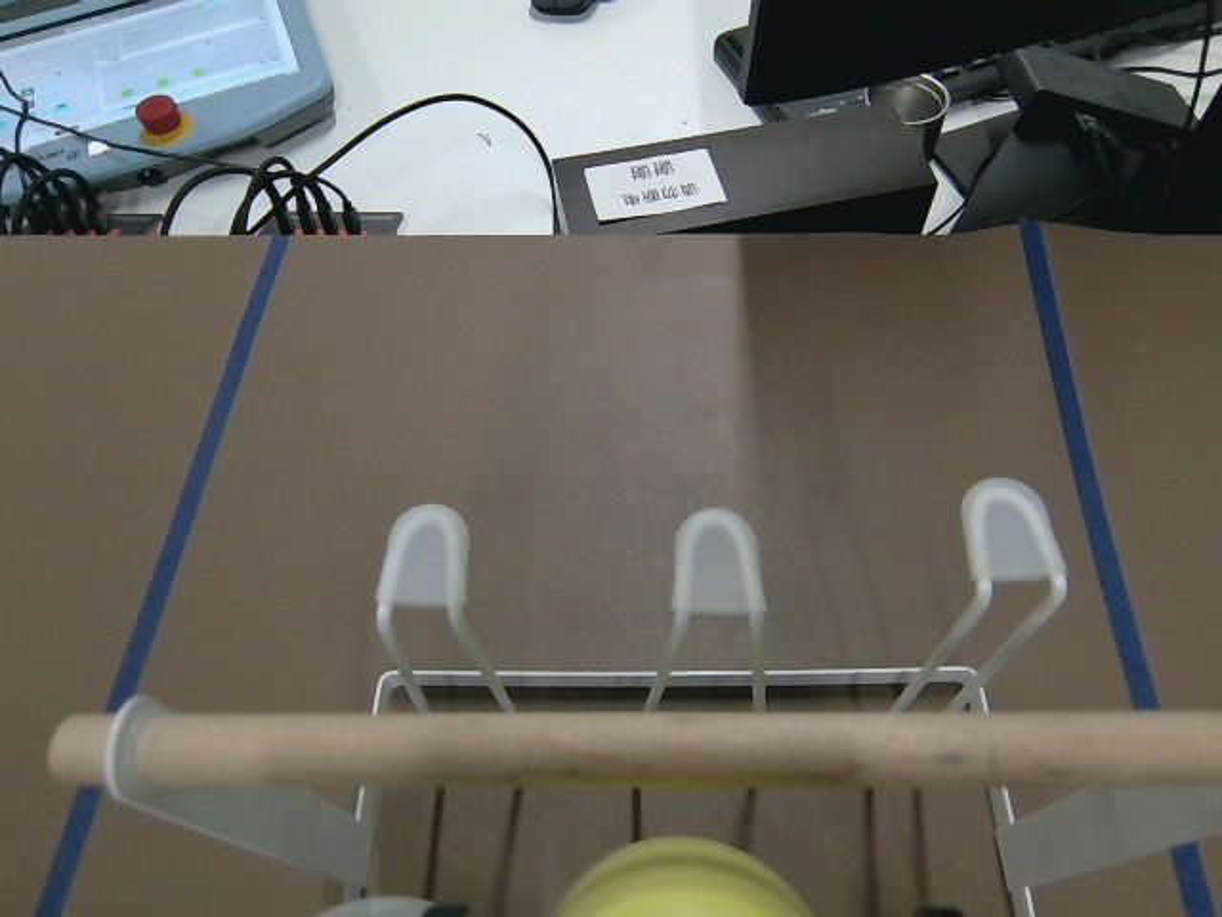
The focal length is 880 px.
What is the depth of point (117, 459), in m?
0.412
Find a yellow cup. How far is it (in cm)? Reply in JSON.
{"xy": [663, 877], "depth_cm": 17.4}
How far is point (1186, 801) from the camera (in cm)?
19.9
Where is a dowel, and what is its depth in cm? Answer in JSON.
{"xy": [188, 749], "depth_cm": 16.8}
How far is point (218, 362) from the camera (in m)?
0.440
